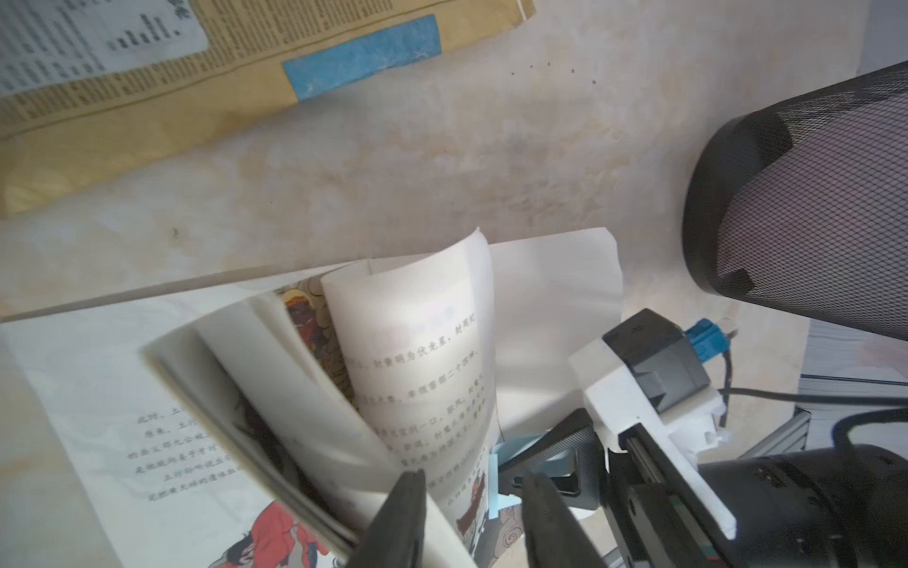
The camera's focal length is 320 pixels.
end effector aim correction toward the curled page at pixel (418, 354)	19 millimetres left and 1 millimetre up.
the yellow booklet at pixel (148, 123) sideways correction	141 millimetres left.
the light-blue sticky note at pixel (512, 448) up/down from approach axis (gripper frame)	Shift 98 millimetres down.
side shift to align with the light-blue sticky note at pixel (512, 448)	35 millimetres right.
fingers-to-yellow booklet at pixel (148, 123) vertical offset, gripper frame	88 millimetres up.
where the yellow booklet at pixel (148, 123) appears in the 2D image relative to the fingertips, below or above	Above.
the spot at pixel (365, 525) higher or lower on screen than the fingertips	Lower.
